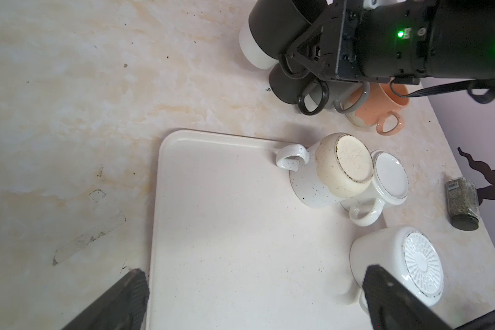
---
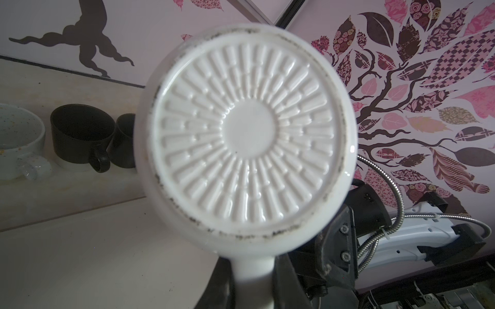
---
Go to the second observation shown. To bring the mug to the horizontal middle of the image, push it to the right.
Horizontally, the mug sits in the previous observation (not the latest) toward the right.
